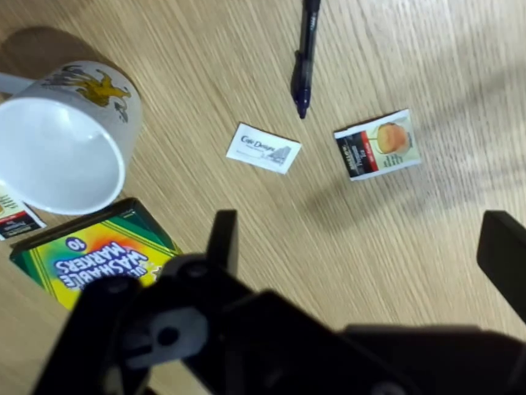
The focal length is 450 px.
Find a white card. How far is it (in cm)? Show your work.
Position in the image: (263, 148)
Edge pixels: (232, 139), (293, 160)
Apparent size = √((293 − 232)² + (160 − 139)²) = 65 px
Physical size ≈ 5.8 cm
Distance from the camera = focal length × physical size / apparent size = 450 × 5.8 / 65 = 40.2 cm
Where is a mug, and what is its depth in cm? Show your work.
Position in the image: (53, 150)
Edge pixels: (37, 80), (53, 213)
Apparent size = √((53 − 37)² + (213 − 80)²) = 134 px
Physical size ≈ 9.7 cm
Distance from the camera = focal length × physical size / apparent size = 450 × 9.7 / 134 = 32.6 cm
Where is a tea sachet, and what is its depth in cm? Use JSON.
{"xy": [377, 146], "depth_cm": 39.2}
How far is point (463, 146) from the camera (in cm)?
39.3
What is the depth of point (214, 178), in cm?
42.3
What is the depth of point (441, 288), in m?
0.503
